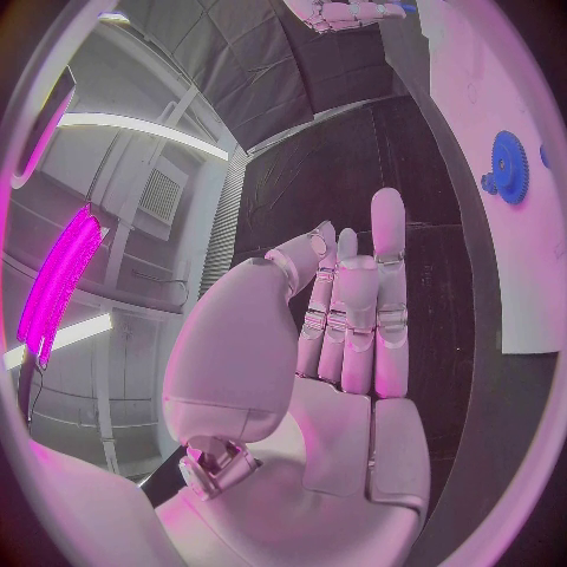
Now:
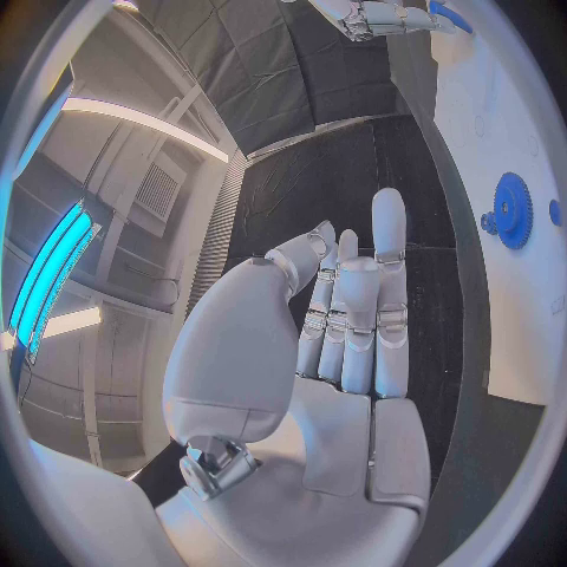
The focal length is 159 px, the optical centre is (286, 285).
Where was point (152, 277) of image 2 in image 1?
[161, 280]
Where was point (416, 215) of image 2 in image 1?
[420, 195]
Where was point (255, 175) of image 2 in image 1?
[256, 169]
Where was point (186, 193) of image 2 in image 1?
[188, 194]
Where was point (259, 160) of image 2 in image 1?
[259, 154]
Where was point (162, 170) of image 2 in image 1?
[163, 175]
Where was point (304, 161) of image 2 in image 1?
[304, 150]
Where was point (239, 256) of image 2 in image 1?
[245, 251]
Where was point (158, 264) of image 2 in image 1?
[166, 267]
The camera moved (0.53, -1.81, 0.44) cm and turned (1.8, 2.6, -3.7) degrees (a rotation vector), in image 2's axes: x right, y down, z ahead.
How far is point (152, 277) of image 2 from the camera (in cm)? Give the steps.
In image 1: (161, 280)
Lens distortion: too large to triangulate
Depth by eye ≈ 142.5 cm
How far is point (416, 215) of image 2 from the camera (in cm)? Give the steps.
In image 1: (420, 195)
Lens distortion: too large to triangulate
Depth by eye ≈ 61.7 cm
